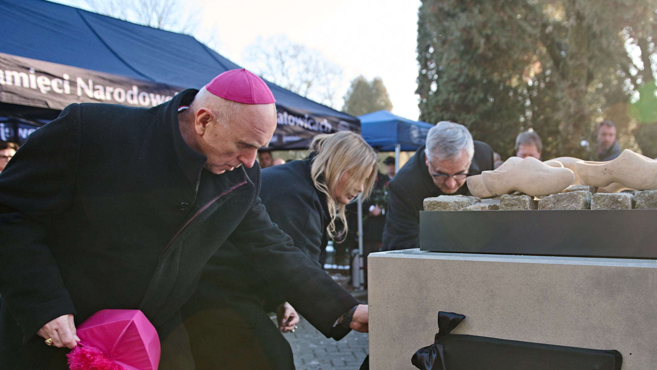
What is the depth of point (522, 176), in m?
1.395
